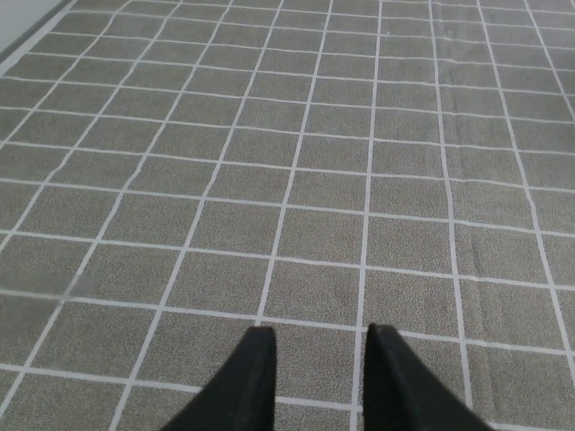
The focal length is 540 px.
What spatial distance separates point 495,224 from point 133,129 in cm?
25.8

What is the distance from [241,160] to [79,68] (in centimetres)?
19.0

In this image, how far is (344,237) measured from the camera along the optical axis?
1.038 ft

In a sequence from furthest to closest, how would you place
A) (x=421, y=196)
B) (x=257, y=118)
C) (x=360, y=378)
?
(x=257, y=118)
(x=421, y=196)
(x=360, y=378)

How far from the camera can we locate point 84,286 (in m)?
0.292

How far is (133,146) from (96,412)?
0.199 metres

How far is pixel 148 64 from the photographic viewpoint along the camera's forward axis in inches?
18.42

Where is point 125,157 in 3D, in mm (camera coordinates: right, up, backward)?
(-111, 40, -375)

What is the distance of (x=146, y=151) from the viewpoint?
38.0 centimetres

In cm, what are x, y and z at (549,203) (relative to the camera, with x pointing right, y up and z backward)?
(16.4, 0.8, -33.7)

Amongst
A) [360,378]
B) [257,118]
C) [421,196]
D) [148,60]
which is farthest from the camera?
[148,60]

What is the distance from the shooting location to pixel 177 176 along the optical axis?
36.0cm

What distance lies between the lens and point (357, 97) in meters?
0.429

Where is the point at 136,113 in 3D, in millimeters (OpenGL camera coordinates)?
(-114, 77, -415)

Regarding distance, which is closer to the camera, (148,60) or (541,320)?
(541,320)

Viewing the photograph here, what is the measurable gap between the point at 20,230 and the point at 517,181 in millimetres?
310

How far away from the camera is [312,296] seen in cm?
28.5

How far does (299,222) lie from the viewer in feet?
1.071

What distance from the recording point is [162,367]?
0.255 metres

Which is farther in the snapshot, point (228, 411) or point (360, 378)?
point (360, 378)

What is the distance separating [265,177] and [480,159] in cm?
14.8
